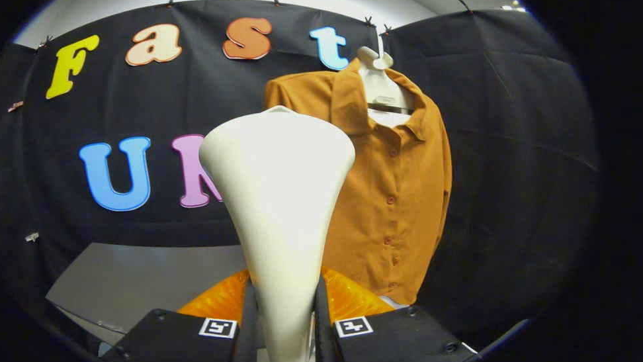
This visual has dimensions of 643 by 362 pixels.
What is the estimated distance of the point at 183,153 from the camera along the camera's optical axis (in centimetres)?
71.1

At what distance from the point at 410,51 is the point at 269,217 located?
4.307 feet

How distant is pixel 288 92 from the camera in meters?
0.32

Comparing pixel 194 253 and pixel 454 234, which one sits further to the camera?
pixel 454 234

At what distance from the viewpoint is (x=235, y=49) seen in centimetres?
70.1

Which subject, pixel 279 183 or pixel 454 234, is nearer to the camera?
pixel 279 183

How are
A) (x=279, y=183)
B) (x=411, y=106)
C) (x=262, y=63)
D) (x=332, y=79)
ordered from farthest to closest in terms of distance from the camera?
(x=262, y=63) > (x=411, y=106) > (x=332, y=79) > (x=279, y=183)

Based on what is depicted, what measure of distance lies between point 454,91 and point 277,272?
107.5 cm

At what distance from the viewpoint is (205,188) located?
794mm

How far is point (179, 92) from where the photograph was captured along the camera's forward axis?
0.64 meters

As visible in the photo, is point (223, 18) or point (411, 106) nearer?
point (411, 106)

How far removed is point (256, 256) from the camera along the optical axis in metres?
0.10

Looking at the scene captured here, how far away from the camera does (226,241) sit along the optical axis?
2.911 feet

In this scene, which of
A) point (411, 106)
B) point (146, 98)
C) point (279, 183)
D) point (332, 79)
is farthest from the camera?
point (146, 98)

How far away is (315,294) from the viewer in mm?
109

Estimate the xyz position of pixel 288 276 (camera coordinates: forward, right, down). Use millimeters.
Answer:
(104, -16, 58)

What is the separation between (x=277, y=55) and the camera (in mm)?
804

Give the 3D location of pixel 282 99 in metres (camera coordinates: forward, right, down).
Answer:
(0.322, -0.060, -0.151)

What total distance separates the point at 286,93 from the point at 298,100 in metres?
0.03

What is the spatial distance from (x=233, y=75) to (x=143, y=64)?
40.1 cm

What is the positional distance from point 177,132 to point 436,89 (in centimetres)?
118.5

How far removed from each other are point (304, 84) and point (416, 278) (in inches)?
22.94

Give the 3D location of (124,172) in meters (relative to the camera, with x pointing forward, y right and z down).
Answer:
(0.578, -0.753, -0.031)
